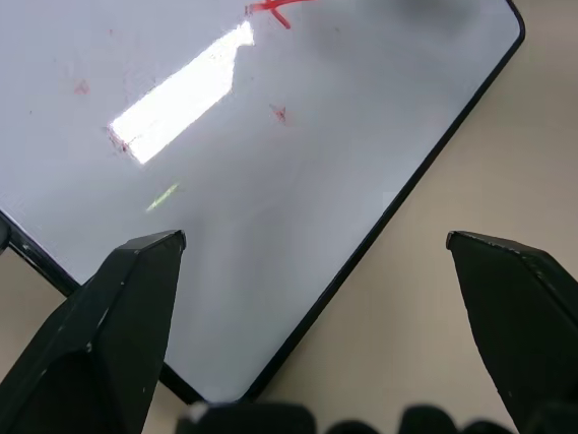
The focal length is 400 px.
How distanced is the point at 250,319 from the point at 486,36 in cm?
20.8

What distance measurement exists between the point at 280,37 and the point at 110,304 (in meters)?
0.139

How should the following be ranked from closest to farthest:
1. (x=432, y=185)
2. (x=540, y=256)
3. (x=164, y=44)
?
(x=540, y=256)
(x=164, y=44)
(x=432, y=185)

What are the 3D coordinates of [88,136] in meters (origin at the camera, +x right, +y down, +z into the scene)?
(-0.065, -0.026, 0.128)

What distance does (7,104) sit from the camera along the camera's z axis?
11.8 cm

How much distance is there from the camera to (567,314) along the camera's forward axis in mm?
64

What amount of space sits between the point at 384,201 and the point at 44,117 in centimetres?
13.3

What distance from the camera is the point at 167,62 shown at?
5.61 inches

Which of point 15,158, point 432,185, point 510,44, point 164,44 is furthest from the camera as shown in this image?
point 510,44

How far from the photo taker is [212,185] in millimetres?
145

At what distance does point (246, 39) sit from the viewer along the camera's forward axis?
159mm

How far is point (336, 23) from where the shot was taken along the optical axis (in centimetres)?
18.0

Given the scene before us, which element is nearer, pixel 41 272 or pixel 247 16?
pixel 41 272

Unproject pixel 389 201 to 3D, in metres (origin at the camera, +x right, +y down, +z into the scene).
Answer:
(0.045, -0.007, 0.180)

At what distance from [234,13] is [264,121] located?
45mm

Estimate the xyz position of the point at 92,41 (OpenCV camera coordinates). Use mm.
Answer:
(-66, -59, 131)

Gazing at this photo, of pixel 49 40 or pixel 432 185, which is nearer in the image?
pixel 49 40

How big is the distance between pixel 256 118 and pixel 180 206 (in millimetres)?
47

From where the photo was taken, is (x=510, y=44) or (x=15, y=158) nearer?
(x=15, y=158)

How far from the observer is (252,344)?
14.2 cm

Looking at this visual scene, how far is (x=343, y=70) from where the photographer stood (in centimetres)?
17.9

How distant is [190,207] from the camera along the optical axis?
5.52 inches

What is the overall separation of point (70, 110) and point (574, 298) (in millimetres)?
140
